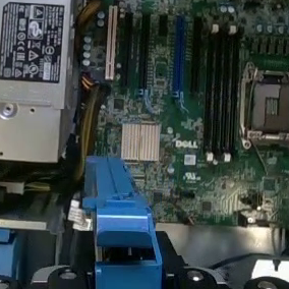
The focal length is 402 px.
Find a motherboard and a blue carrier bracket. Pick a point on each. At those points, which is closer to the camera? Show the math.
Motherboard: at (222, 95), depth ~ 47.8 cm
Blue carrier bracket: at (119, 218), depth ~ 11.6 cm
Depths: 11.6 < 47.8
Closer to the camera: blue carrier bracket
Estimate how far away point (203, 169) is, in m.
0.475
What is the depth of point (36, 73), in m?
0.328
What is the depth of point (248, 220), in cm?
47.1
